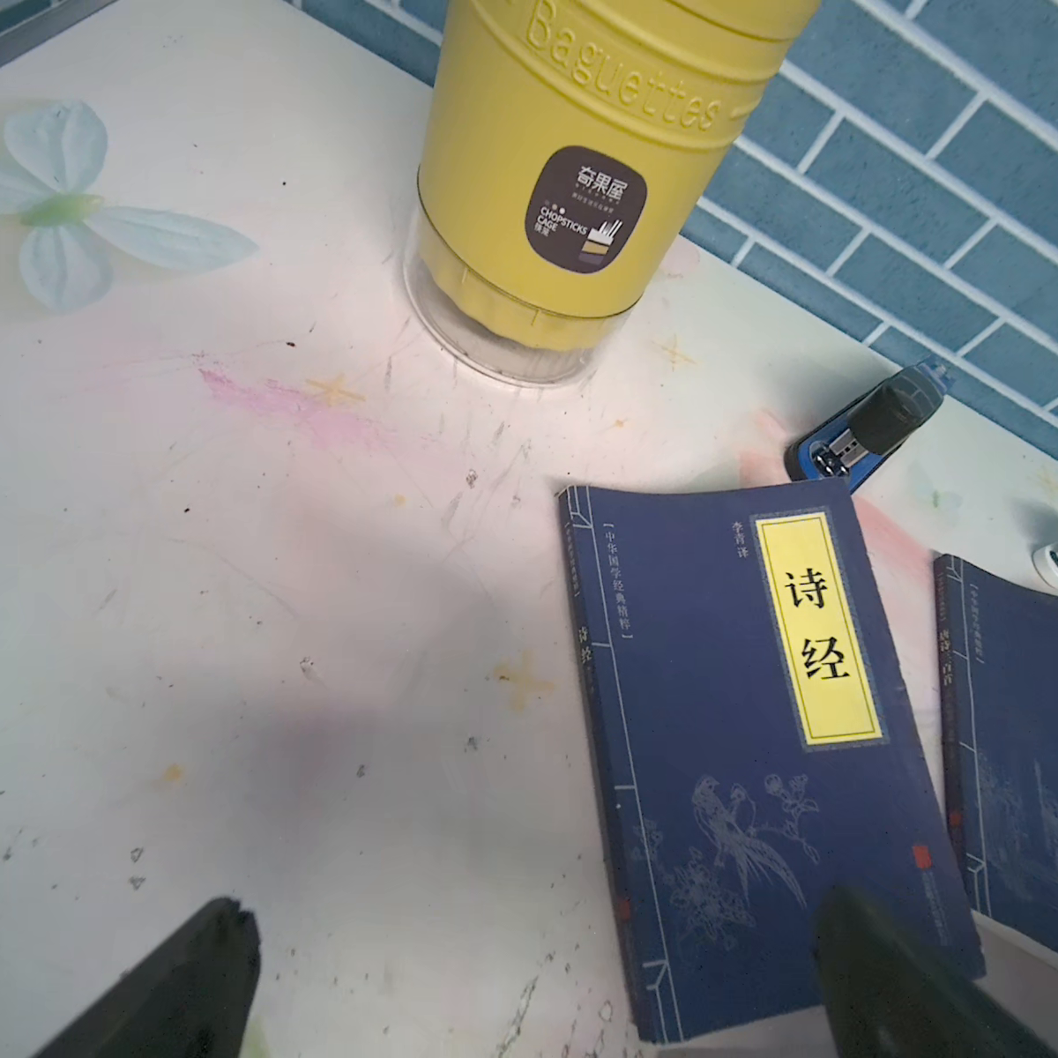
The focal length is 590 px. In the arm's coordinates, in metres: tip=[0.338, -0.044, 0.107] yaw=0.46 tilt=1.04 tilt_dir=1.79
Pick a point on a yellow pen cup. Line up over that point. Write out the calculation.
Yellow pen cup: at (578, 166)
Going straight down, the gripper lands at: (407, 914)
Error right in the picture ~ 0.013 m
Error up in the picture ~ 0.200 m
Picture right, in the arm's axes = (cos(yaw), sin(yaw)) = (cos(0.46), sin(0.46)) = (0.896, 0.444)
Picture up, in the arm's axes = (-sin(yaw), cos(yaw)) = (-0.444, 0.896)
Move = error right * picture right + error up * picture up = 0.013 * (0.896, 0.444) + 0.200 * (-0.444, 0.896) = (-0.077, 0.185) m
Goal = tip + move = (0.338, -0.044) + (-0.077, 0.185) = (0.261, 0.141) m
Distance to move = sqrt((-0.077)**2 + 0.185**2) = 0.200 m
Lined up before the move (within 0.02 m)? 0.200 >= 0.02, so no
